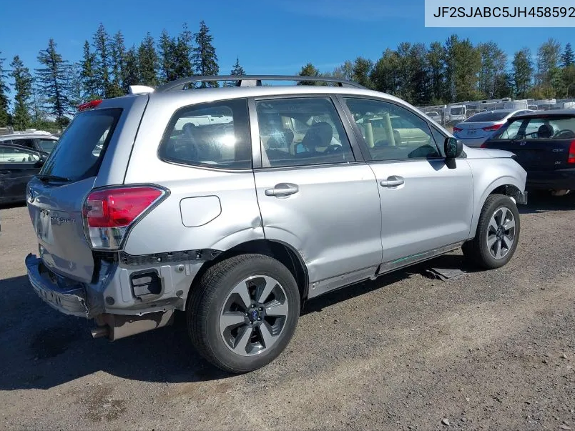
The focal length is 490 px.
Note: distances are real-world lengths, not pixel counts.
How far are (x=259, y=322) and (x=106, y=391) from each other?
1.13m

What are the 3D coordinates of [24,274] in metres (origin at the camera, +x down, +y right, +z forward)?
(0.70, -3.13, 5.80)

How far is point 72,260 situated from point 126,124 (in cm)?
93

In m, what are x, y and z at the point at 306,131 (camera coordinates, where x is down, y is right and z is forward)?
(-0.65, 0.15, 3.78)

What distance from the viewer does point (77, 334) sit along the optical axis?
4.14m

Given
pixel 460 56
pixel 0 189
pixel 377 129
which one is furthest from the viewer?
pixel 460 56

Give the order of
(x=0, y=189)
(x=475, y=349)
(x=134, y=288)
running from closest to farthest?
(x=134, y=288) < (x=475, y=349) < (x=0, y=189)

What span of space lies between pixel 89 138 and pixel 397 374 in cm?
263

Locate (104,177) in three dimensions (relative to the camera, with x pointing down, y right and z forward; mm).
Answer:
(-226, -1092, 2895)

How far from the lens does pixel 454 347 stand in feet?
11.6

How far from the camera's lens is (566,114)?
7989 mm

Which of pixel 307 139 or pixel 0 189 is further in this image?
pixel 0 189

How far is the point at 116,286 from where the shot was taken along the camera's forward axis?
2.85 m

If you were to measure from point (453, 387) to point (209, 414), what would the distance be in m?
1.52

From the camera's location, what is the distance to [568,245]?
5.94m

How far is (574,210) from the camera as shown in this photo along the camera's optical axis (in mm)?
8022

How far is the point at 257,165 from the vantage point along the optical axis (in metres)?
3.36

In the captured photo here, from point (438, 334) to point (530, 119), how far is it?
619 cm

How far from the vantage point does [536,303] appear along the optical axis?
423 centimetres

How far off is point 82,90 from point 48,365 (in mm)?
65681

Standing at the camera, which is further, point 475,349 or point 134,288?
point 475,349

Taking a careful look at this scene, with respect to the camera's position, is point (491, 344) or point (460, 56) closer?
point (491, 344)

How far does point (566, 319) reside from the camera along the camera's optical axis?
389 centimetres
